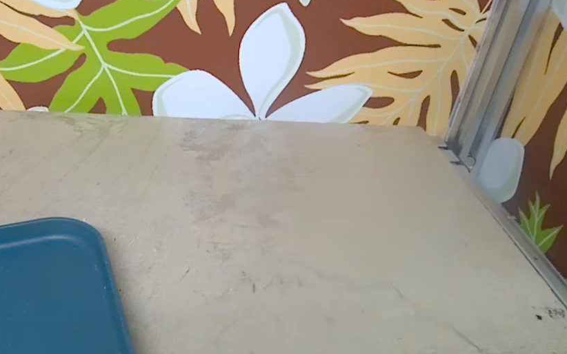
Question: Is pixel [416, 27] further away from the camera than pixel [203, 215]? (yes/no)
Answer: yes

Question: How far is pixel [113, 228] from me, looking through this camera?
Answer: 313 mm

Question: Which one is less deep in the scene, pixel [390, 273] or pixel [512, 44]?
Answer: pixel [390, 273]

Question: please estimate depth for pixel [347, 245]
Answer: 338 mm

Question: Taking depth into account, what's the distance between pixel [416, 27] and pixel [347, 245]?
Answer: 252 mm

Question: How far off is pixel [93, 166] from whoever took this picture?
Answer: 377 mm

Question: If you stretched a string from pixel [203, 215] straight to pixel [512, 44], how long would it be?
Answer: 341 mm

